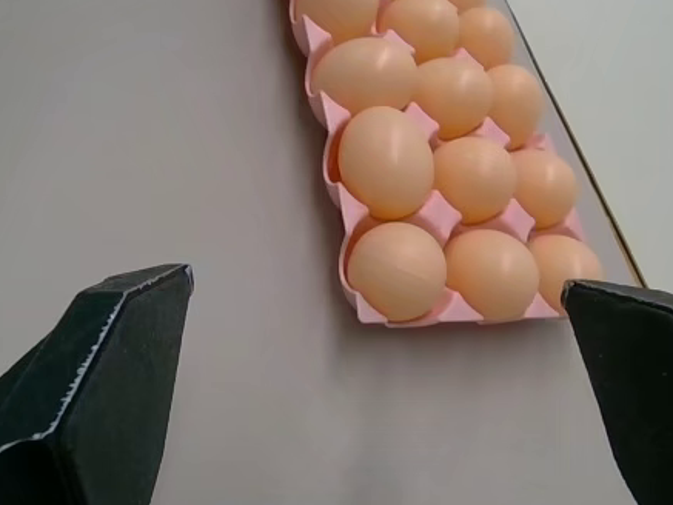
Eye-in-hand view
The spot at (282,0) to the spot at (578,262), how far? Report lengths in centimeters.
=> Estimated: 19.7 centimetres.
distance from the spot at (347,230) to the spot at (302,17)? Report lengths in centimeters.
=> The distance is about 11.0 centimetres.
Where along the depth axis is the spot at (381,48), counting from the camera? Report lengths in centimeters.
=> Its depth is about 26.5 centimetres.
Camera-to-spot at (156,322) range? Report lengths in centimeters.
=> It's roughly 8.5 centimetres from the lens.
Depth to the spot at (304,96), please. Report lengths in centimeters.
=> I'd say 29.1 centimetres.
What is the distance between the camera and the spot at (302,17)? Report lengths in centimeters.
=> 27.7 centimetres or so.
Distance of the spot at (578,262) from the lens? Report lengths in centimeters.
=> Somewhere near 26.5 centimetres.
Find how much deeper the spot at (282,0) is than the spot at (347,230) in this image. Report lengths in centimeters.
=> 8.3 centimetres behind.
